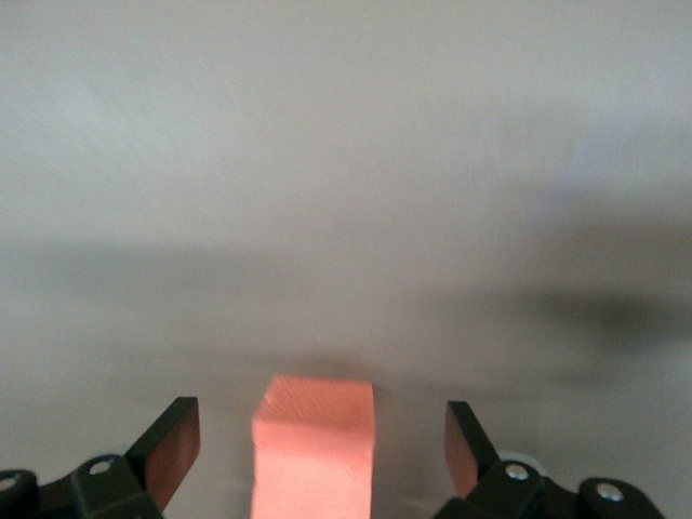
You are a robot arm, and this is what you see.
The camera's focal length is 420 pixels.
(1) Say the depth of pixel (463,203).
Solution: I'd estimate 244mm.
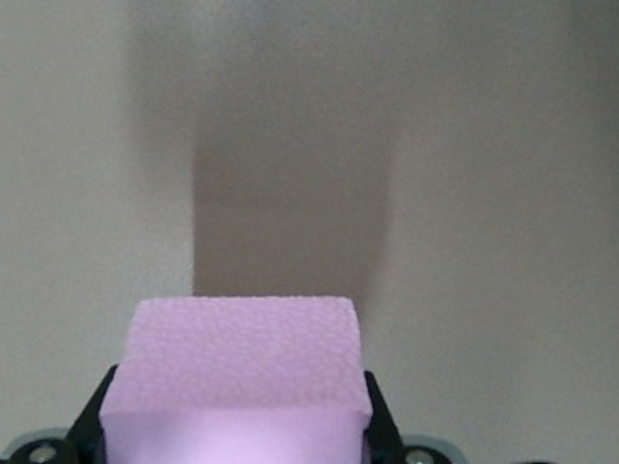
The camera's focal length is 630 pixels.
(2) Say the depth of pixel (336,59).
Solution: I'd estimate 218mm.
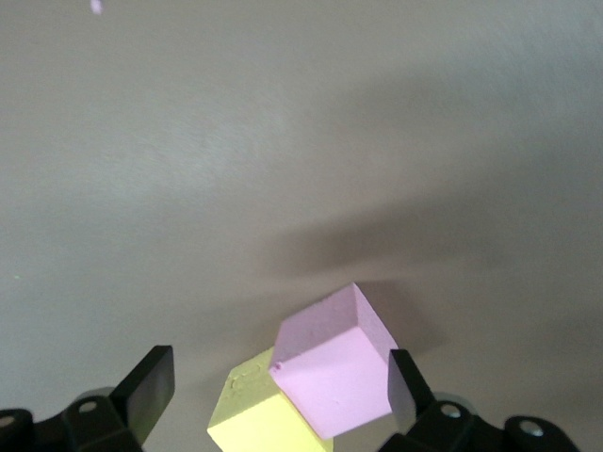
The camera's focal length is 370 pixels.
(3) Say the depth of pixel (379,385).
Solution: I'd estimate 211mm.
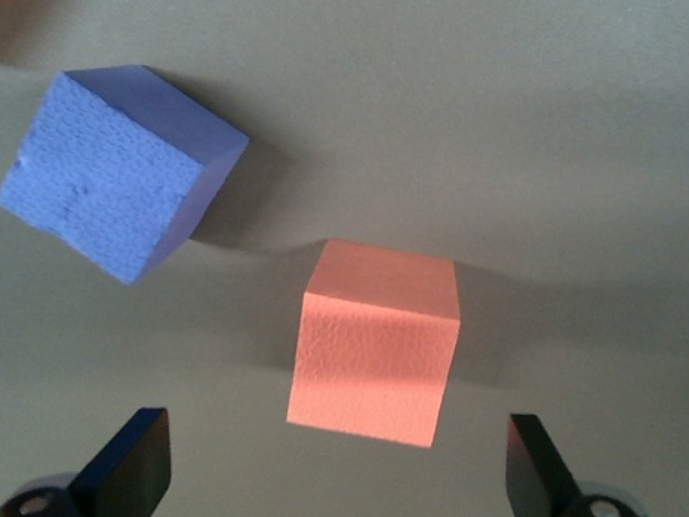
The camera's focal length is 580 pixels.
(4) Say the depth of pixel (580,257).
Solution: I'd estimate 261mm.
